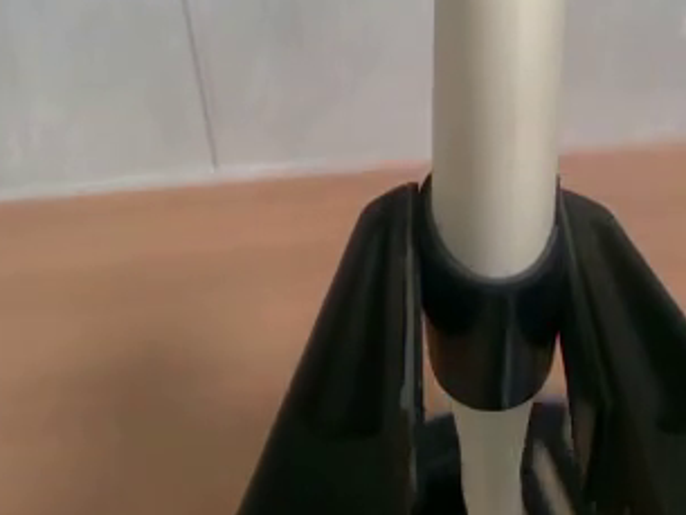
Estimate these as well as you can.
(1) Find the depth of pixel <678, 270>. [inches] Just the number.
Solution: 22.9
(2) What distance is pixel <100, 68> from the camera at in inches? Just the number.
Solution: 24.3
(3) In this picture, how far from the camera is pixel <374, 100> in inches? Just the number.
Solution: 26.4
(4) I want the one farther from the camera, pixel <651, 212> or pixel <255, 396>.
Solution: pixel <651, 212>
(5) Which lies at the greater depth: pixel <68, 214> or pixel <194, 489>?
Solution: pixel <68, 214>
